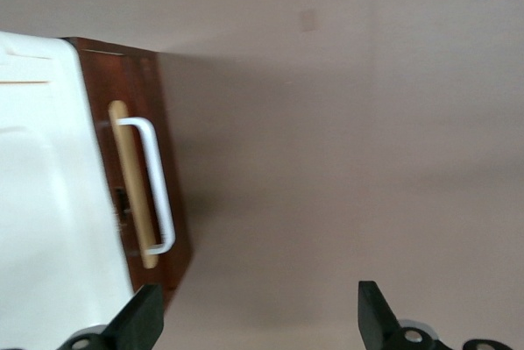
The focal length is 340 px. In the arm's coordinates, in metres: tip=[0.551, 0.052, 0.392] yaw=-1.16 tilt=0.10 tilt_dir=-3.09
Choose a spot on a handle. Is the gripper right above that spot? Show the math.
Handle: at (145, 127)
Going straight down, the gripper lands at: (282, 133)
Error right in the picture ≈ -0.150 m
Error up in the picture ≈ 0.036 m
Picture right, in the arm's axes = (cos(yaw), sin(yaw)) = (cos(-1.16), sin(-1.16)) = (0.399, -0.917)
Picture up, in the arm's axes = (-sin(yaw), cos(yaw)) = (0.917, 0.399)
Move = error right * picture right + error up * picture up = -0.150 * (0.399, -0.917) + 0.036 * (0.917, 0.399) = (-0.027, 0.152) m
New position = tip + move = (0.551, 0.052) + (-0.027, 0.152) = (0.524, 0.204) m
Distance to move = sqrt((-0.027)^2 + 0.152^2) = 0.154 m
Lined up (within 0.02 m)? 0.154 >= 0.02, so no
